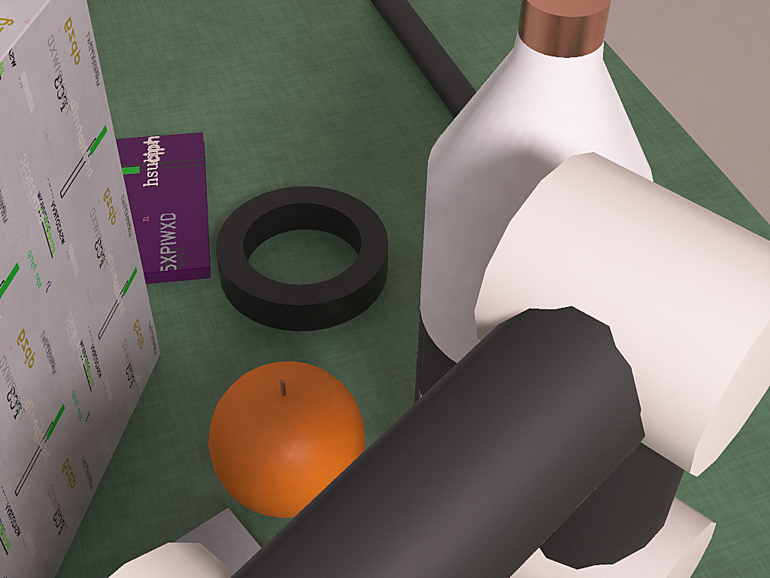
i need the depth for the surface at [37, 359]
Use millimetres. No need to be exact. 491
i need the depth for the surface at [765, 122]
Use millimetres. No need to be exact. 2043
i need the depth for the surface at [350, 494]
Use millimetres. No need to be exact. 280
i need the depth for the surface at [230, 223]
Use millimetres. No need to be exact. 705
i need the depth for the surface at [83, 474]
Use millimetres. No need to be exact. 568
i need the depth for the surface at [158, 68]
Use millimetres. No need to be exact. 866
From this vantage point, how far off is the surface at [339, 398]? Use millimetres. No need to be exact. 552
